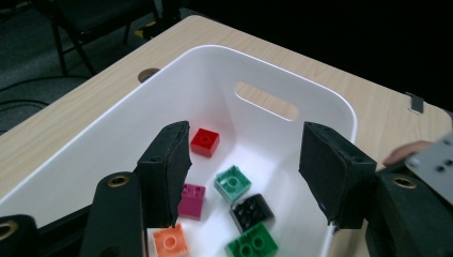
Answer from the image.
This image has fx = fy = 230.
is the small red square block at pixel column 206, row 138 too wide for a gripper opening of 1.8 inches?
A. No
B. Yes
A
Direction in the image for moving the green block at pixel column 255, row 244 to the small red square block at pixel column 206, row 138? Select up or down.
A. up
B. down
A
